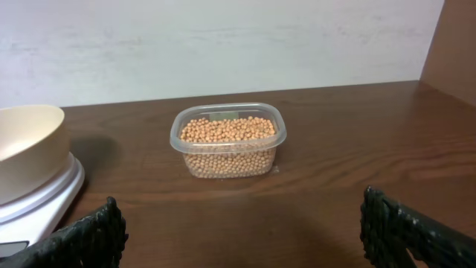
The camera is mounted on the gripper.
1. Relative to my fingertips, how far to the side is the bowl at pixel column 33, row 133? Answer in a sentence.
Compared with the fingertips, the bowl at pixel column 33, row 133 sits off to the side by 12 inches to the left.
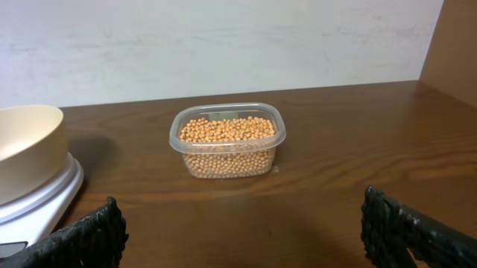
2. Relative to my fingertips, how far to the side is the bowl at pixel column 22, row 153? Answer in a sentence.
Compared with the fingertips, the bowl at pixel column 22, row 153 sits off to the side by 9 inches to the left.
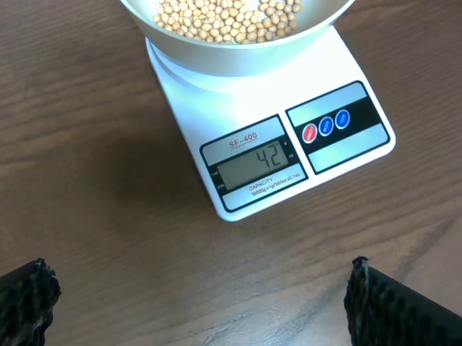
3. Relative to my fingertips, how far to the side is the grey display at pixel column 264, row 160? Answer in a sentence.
Compared with the fingertips, the grey display at pixel column 264, row 160 sits off to the side by 2 inches to the right.
